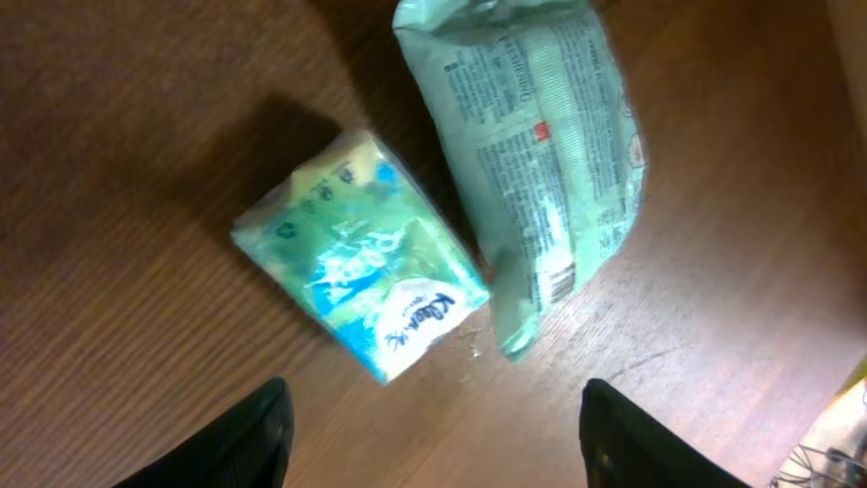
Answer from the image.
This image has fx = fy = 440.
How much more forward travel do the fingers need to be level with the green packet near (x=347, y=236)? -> ~0.043 metres
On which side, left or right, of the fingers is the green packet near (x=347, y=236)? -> Left
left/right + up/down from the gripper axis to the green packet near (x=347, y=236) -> Left by 0.024 metres / up by 0.021 metres
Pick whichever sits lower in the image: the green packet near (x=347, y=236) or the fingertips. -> The fingertips
